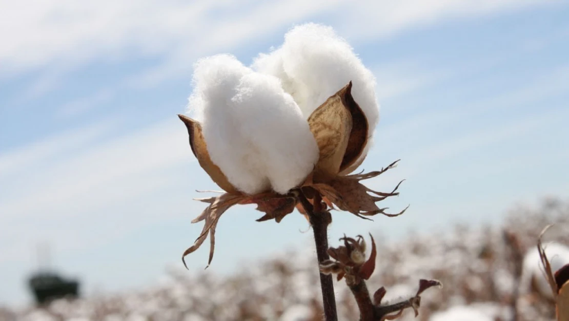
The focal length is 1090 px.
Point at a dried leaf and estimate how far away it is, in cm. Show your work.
Position in the image: (357, 193)
Edges: (311, 186), (405, 208)
Span in pixels = sqrt((405 - 311)^2 + (208 - 186)^2) = 97 px
Real span: about 3.1 cm
Distance = focal length * real span / span in pixels = 1090 * 3.1 / 97 = 34.8 cm
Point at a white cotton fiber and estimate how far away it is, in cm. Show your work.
Position in the image: (252, 127)
Edges: (201, 60), (296, 185)
Span in pixels = sqrt((296 - 201)^2 + (185 - 60)^2) = 157 px
Real span: about 4.9 cm
Distance = focal length * real span / span in pixels = 1090 * 4.9 / 157 = 34.0 cm
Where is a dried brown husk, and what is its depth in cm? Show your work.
Position in the image: (323, 181)
Edges: (200, 200), (397, 162)
Span in pixels = sqrt((397 - 200)^2 + (200 - 162)^2) = 201 px
Real span: about 6.4 cm
Distance = focal length * real span / span in pixels = 1090 * 6.4 / 201 = 34.7 cm
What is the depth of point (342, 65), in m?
0.35
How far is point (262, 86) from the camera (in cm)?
33.6
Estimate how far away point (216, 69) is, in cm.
34.4
